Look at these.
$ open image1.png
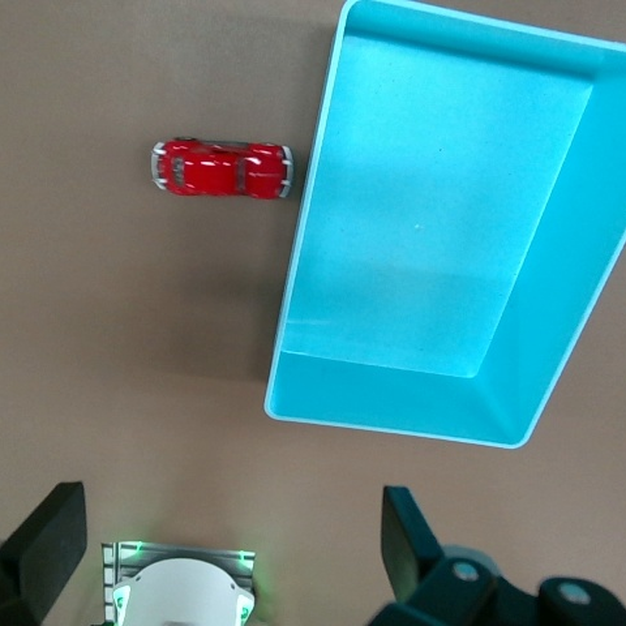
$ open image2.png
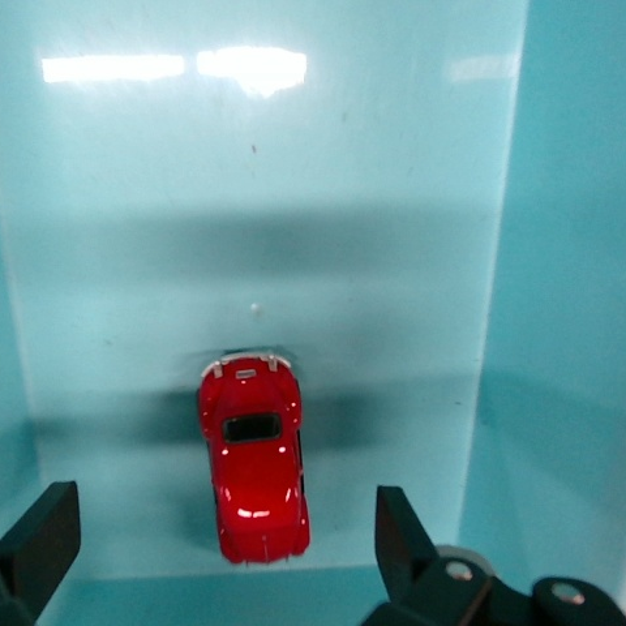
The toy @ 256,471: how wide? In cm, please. 3.8 centimetres.
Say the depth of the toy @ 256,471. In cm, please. 20.8 centimetres.
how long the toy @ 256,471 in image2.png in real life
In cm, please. 9.3 centimetres.
